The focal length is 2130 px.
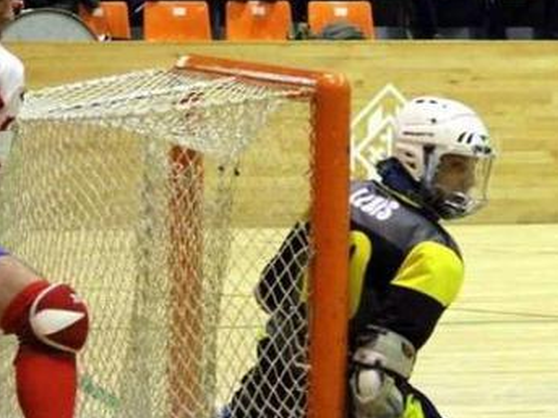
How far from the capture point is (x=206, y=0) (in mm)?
16795

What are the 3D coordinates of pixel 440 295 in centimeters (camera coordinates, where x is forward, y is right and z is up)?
(564, 43, -23)

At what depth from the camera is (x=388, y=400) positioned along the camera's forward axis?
18.9ft

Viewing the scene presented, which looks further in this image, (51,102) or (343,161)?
(51,102)

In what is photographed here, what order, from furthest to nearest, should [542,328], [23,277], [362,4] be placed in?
[362,4]
[542,328]
[23,277]

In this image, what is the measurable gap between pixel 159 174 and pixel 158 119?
157mm

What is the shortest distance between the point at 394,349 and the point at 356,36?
1010cm

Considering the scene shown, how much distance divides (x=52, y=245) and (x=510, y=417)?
6.56 feet

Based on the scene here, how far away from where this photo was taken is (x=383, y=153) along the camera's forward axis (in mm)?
15211

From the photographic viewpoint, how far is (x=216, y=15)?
55.4 feet

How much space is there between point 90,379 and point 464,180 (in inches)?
49.4

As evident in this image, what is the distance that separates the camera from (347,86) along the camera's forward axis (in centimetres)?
586

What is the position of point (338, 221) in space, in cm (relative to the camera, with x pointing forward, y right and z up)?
(566, 16, -3)

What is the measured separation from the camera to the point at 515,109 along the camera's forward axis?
15.7 m

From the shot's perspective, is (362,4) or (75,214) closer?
(75,214)

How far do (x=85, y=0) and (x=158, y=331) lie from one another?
998 cm

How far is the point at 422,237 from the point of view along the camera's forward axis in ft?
18.9

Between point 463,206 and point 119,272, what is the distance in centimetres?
102

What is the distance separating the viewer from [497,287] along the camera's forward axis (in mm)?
11990

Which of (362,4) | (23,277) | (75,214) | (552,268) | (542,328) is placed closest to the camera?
(23,277)

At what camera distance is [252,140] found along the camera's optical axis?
5.82m

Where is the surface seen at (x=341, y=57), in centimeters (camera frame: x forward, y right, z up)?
(1526, 45, 109)

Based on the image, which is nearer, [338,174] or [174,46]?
[338,174]
